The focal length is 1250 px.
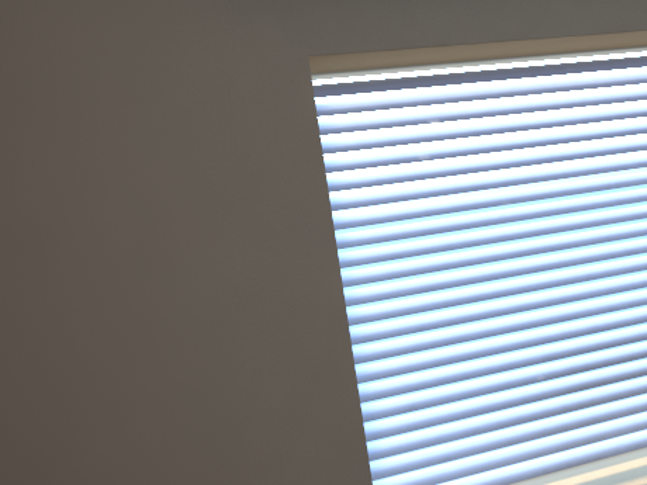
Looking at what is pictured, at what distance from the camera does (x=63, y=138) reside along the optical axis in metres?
3.20

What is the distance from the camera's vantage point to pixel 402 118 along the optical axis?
13.2ft

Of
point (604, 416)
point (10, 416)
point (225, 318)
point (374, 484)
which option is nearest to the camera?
point (10, 416)

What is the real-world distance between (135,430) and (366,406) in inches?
36.7

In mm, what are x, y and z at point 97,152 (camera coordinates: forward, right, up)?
(3232, -585, 234)

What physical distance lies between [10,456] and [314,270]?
941 mm

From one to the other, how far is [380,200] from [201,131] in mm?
816

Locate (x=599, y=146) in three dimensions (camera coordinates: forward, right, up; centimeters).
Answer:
(438, 98, 34)

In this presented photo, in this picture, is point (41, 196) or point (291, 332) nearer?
point (41, 196)

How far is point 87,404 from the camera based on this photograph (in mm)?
3186

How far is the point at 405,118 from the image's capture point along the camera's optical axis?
404 centimetres

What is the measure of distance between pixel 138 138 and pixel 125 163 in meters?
0.08

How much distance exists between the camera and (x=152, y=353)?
3.26 meters

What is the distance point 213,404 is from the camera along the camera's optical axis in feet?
10.9

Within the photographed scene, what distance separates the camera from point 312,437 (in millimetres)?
3443

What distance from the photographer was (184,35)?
132 inches

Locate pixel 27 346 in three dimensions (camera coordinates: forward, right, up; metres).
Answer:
(3.13, -0.73, -0.26)

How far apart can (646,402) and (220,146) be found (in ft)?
6.28

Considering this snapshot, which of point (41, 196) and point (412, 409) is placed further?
point (412, 409)

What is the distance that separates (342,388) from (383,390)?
1.55ft

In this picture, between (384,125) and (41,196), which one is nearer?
(41,196)

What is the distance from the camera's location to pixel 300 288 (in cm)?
345

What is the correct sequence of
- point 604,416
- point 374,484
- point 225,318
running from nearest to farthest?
point 225,318, point 374,484, point 604,416
